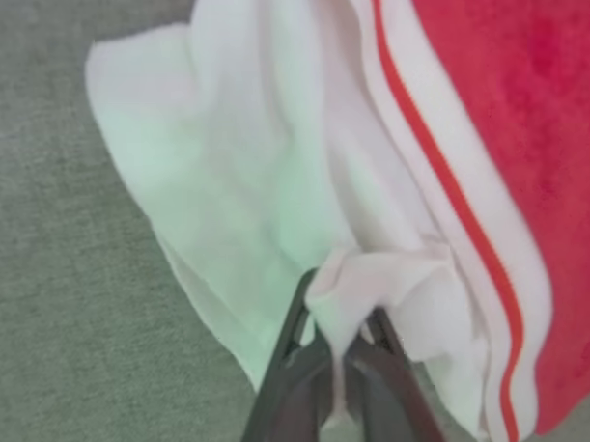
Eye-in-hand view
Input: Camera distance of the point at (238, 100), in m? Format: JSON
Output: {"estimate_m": 0.105}
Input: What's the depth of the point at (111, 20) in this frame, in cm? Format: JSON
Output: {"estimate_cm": 11.2}
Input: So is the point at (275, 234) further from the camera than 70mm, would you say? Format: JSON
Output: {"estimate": true}
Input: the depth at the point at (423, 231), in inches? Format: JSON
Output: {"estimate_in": 4.5}
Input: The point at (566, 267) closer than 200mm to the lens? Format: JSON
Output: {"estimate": true}
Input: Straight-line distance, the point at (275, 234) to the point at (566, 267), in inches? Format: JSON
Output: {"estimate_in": 3.2}
